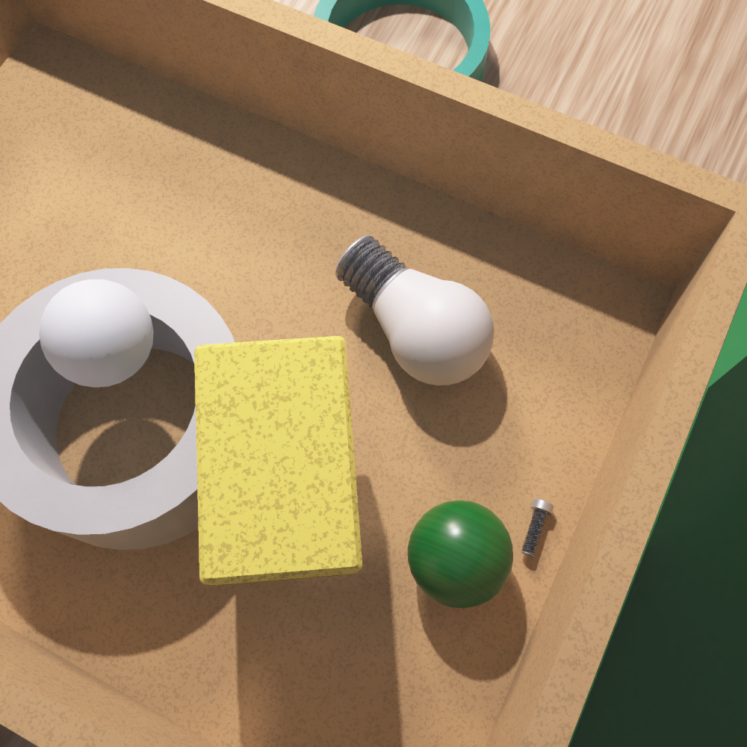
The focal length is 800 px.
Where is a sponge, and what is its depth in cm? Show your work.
Position in the image: (275, 462)
Edges: (266, 341), (281, 579)
Apparent size = √((281 − 266)² + (579 − 341)²) = 238 px
Real size ≈ 8.5 cm
Depth = focal length × real size ÷ apparent size = 800 × 8.5 ÷ 238 = 28.6 cm
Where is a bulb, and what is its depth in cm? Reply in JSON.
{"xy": [420, 314], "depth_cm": 33.6}
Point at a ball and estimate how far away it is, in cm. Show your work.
Position in the image: (95, 333)
Edges: (39, 333), (152, 333)
Apparent size = 152 − 39 = 113 px
Real size ≈ 4.1 cm
Depth = focal length × real size ÷ apparent size = 800 × 4.1 ÷ 113 = 29.0 cm
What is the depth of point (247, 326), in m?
0.38
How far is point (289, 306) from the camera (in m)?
0.39
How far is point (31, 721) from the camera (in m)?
0.26
